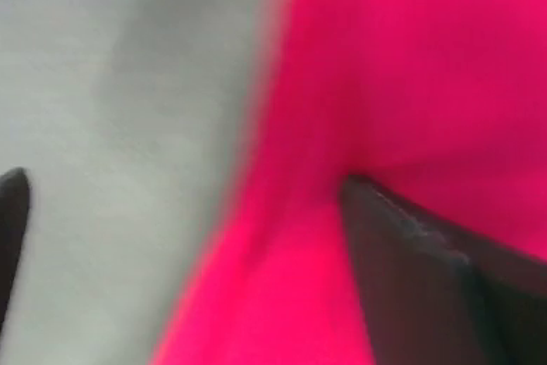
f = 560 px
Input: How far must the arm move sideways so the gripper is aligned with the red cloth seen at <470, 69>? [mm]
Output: Close to 69 millimetres to the right.
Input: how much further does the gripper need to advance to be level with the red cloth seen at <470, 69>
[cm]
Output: Around 1.4 centimetres to go.
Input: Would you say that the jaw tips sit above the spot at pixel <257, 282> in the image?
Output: Yes.
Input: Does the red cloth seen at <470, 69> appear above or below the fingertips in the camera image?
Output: In the camera image, the red cloth seen at <470, 69> is above the fingertips.
